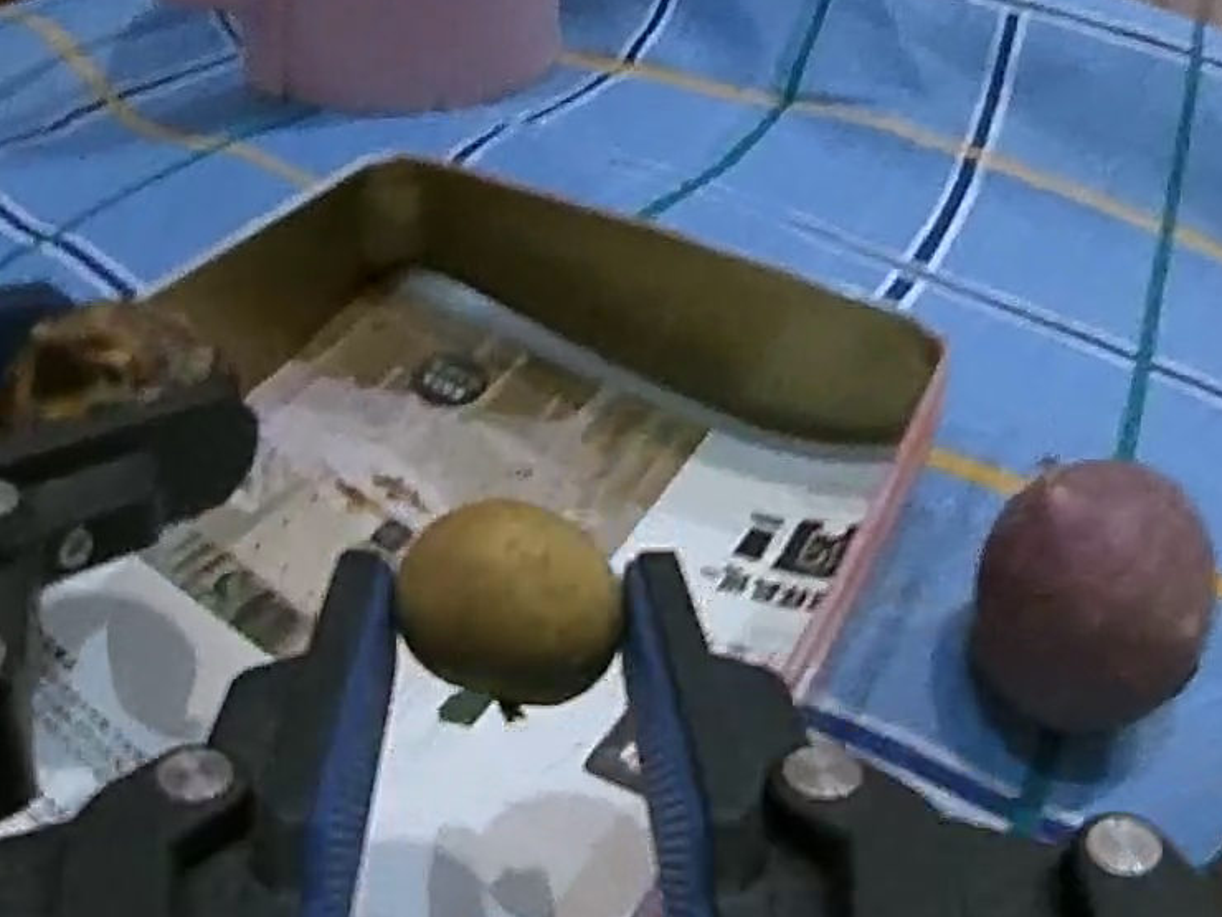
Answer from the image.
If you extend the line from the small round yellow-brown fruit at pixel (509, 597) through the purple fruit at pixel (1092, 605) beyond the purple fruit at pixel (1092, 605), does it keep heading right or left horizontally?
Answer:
Right
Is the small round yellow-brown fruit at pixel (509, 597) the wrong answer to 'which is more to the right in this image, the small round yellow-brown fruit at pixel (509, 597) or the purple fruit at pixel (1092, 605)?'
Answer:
Yes
